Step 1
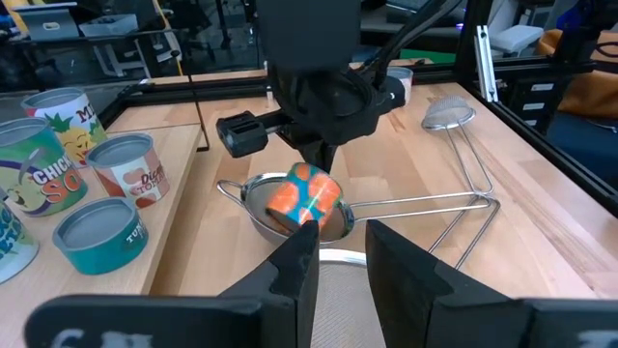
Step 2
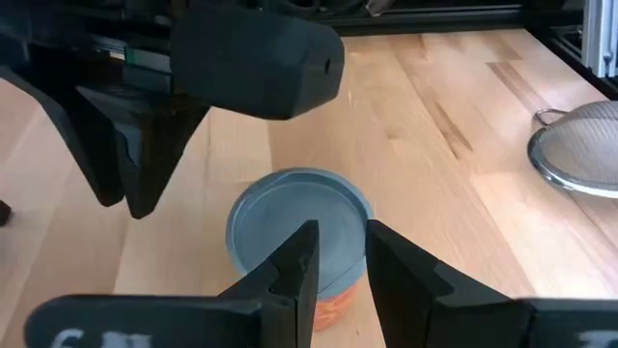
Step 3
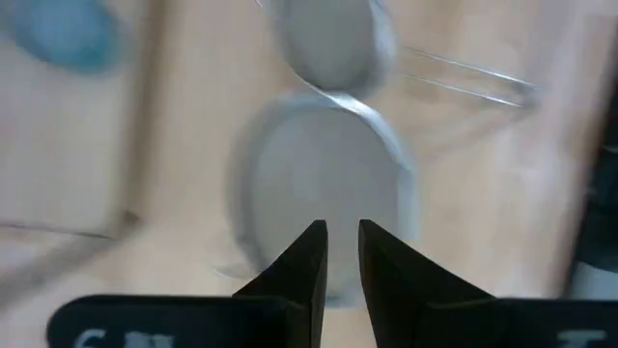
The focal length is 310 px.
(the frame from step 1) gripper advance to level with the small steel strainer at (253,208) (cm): 17.4
